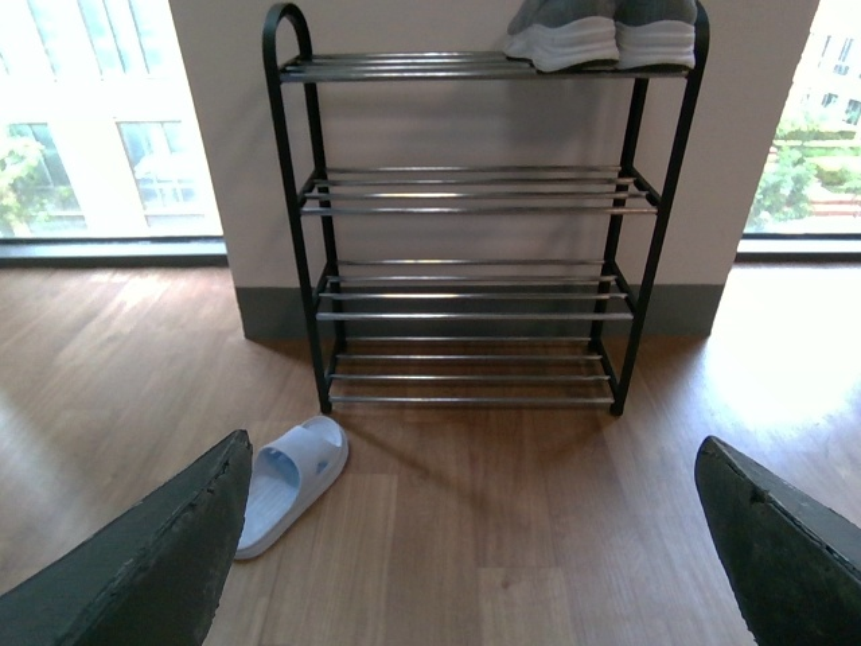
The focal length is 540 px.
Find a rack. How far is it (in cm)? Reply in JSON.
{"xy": [530, 342], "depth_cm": 104.3}
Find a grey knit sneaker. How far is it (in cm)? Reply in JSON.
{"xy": [560, 34], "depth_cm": 52.5}
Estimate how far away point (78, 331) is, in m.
1.107
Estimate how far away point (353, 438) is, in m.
0.834
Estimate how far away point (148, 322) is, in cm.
113.6
